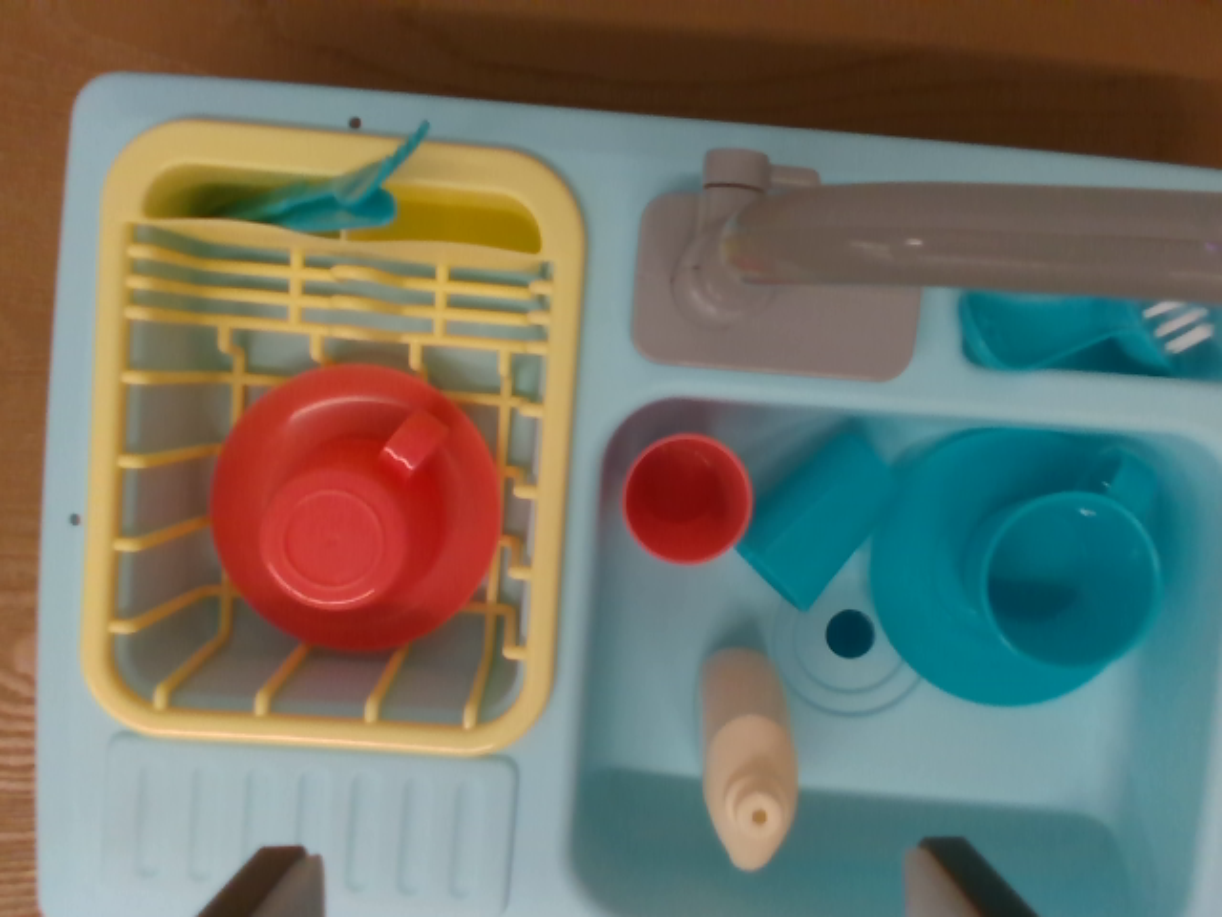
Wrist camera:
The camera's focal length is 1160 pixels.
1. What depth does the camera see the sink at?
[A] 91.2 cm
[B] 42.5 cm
B
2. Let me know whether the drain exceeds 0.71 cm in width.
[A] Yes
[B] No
A
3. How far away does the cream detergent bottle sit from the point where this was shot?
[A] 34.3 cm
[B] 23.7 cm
A
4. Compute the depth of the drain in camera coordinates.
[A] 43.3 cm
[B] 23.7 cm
A
